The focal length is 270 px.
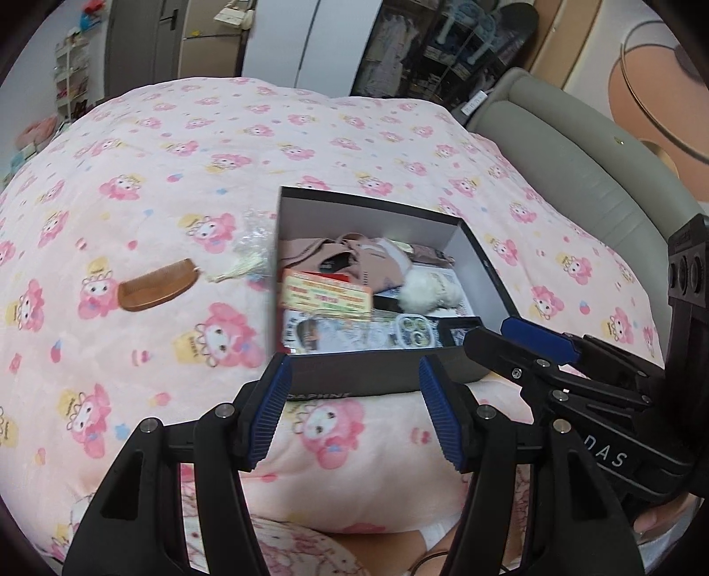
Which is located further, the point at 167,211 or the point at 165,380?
the point at 167,211

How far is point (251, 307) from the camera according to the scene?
31.9 centimetres

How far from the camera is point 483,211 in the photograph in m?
0.633

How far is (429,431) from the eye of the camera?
265 millimetres

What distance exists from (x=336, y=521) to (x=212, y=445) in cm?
21.6

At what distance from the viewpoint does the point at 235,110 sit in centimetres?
66.0

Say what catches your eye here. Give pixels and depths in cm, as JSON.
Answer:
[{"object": "wooden comb", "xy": [155, 288], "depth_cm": 28.5}]

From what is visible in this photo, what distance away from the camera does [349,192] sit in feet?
1.759

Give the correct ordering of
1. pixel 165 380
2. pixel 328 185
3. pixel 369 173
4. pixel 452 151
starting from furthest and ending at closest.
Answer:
pixel 452 151, pixel 369 173, pixel 328 185, pixel 165 380

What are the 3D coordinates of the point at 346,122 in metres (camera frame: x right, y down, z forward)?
(-0.019, -0.555, 0.786)

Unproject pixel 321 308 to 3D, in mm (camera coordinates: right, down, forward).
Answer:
(-35, 20, 300)

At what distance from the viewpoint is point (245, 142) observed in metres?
0.550

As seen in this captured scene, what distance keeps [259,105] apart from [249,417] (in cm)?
95.1

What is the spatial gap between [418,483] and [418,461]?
0.024m

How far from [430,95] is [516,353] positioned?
7.242ft

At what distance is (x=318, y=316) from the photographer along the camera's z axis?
29.4cm

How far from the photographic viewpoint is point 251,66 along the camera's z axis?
1.257 m

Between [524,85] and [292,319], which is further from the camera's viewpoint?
[524,85]
